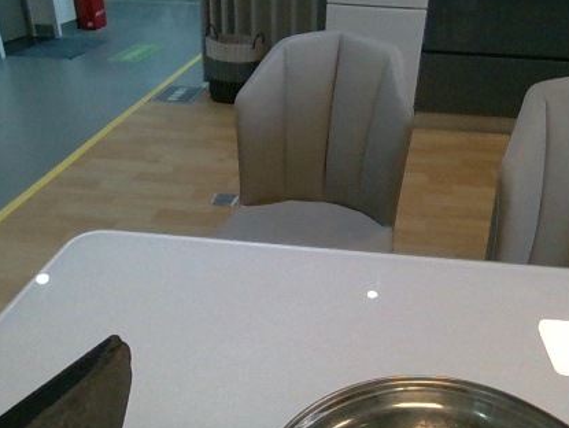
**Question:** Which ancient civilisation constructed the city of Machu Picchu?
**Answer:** Machu Picchu was constructed by the Inca civilisation in the fifteenth century.

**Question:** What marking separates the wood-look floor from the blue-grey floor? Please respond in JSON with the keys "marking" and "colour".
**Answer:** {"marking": "line", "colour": "yellow"}

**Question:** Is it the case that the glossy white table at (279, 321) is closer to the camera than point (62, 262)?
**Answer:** Yep.

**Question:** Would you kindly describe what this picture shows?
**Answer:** The picture shows a white table with a shiny metal round object at its near edge, two upholstered chairs on the far side, and a room beyond with wood-look and blue-grey flooring.

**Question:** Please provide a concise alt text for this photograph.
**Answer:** A glossy white table with upholstered chairs beside it in an indoor space.

